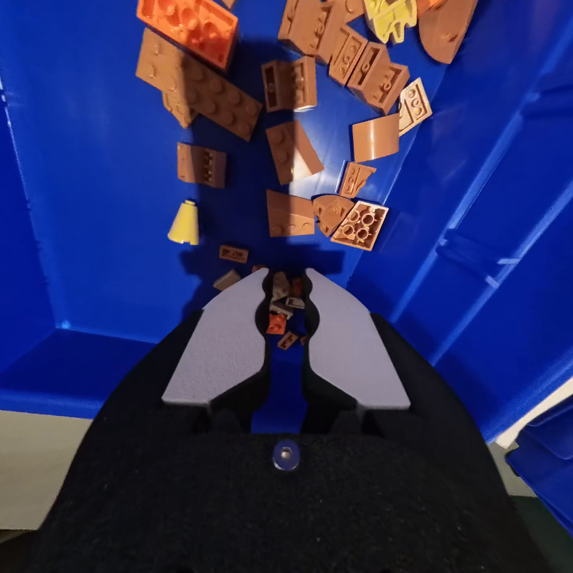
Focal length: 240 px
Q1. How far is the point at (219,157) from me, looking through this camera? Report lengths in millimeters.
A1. 112 millimeters.

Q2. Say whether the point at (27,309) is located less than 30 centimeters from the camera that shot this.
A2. Yep.

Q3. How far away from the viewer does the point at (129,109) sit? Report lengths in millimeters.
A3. 108 millimeters.

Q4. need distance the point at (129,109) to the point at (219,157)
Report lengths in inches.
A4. 1.7 inches.

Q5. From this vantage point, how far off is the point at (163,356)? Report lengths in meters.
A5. 0.075 meters.

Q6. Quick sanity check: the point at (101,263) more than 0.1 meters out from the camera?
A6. Yep.

